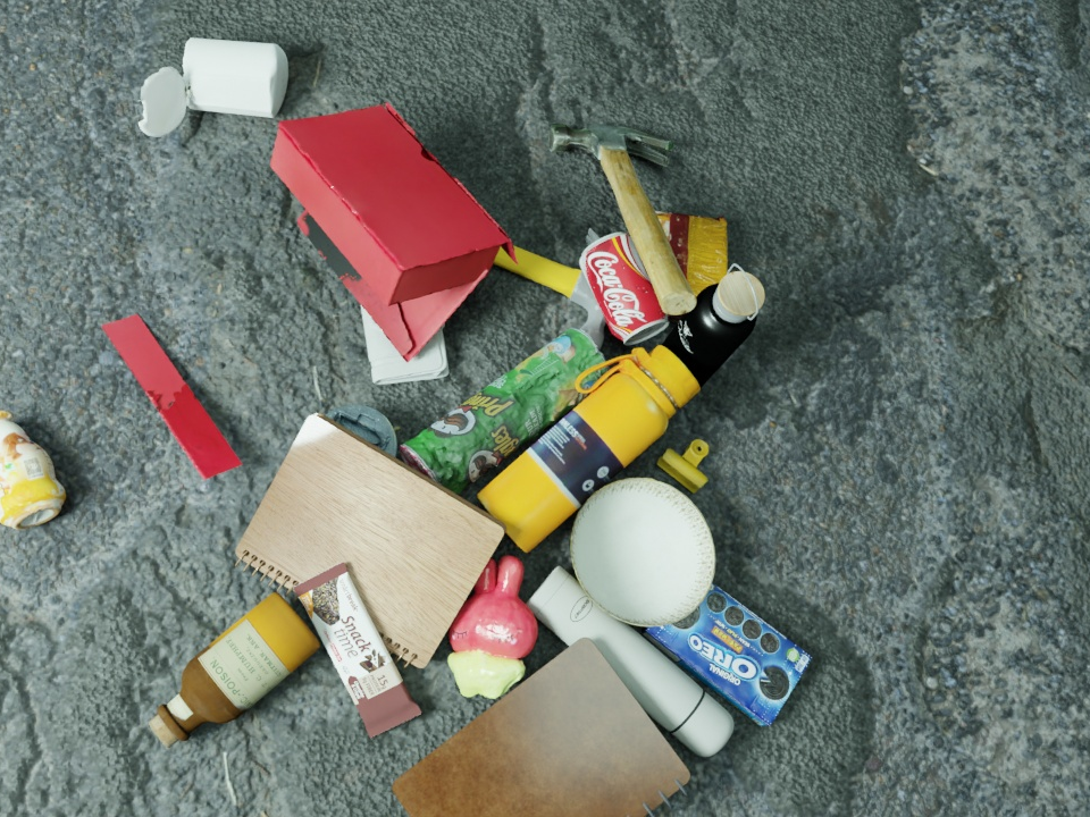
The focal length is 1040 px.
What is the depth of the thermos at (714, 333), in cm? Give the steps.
Opposite edges: (757, 278), (681, 360)
True span across the view ≈ 10.9 cm
Span in the image = sqrt((757 - 681)^2 + (360 - 278)^2) = 112 px
Distance = focal length * true span / span in the image = 1040 * 10.9 / 112 = 101.2 cm
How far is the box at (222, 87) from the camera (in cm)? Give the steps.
Opposite edges: (140, 93), (288, 67)
True span across the view ≈ 15.7 cm
Span in the image = sqrt((288 - 140)^2 + (93 - 67)^2) = 150 px
Distance = focal length * true span / span in the image = 1040 * 15.7 / 150 = 108.9 cm
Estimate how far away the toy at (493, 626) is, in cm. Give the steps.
Opposite edges: (515, 557), (466, 697)
True span across the view ≈ 14.0 cm
Span in the image = sqrt((515 - 466)^2 + (697 - 557)^2) = 148 px
Distance = focal length * true span / span in the image = 1040 * 14.0 / 148 = 98.4 cm
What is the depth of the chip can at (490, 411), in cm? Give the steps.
Opposite edges: (419, 471), (598, 347)
True span across the view ≈ 21.8 cm
Span in the image = sqrt((598 - 419)^2 + (471 - 347)^2) = 218 px
Distance = focal length * true span / span in the image = 1040 * 21.8 / 218 = 104.0 cm
